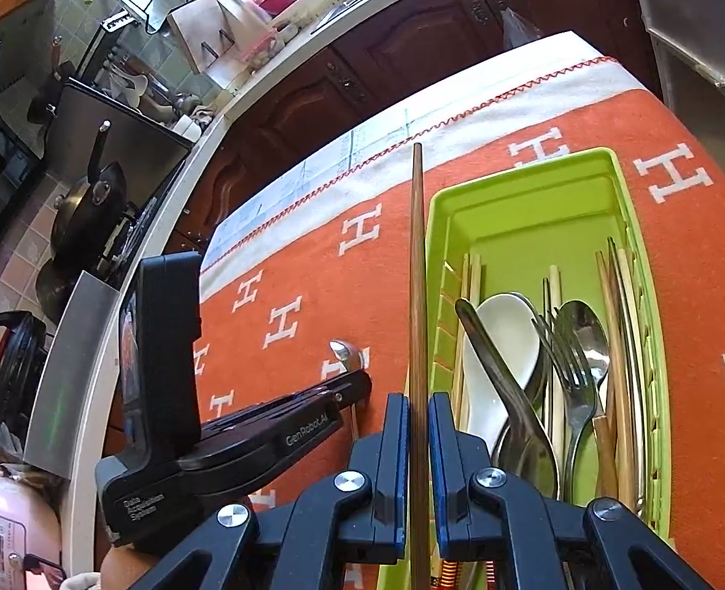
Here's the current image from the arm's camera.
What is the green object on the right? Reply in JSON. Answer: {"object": "utensil tray"}
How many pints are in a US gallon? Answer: There are 8 US pints in a US gallon.
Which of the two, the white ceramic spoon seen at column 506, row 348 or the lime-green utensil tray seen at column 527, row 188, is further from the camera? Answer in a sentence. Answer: Given the white ceramic spoon seen at column 506, row 348 and the lime-green utensil tray seen at column 527, row 188, the farther one from the lens is the lime-green utensil tray.
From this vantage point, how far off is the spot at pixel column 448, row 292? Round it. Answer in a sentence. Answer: The z-distance from the camera to the spot at pixel column 448, row 292 is 22 cm.
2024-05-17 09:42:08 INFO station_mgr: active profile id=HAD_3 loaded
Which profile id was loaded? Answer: The loaded profile id was HAD_3.
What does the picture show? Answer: A gripper holds a wooden chopstick over a table with a tray of utensils in a kitchen.
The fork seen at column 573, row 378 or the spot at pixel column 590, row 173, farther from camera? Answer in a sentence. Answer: Checking the fork seen at column 573, row 378 against the spot at pixel column 590, row 173, the farther from the camera turns out to be the spot at pixel column 590, row 173.
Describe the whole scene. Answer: In a kitchen, a dark gripper holds a wooden chopstick above a table with an orange and white patterned cloth. A lime-green tray on the table holds spoons, a fork and chopsticks, and a second gripper device is at the left. Wooden cabinets and a counter with a stove and pans are in the background.
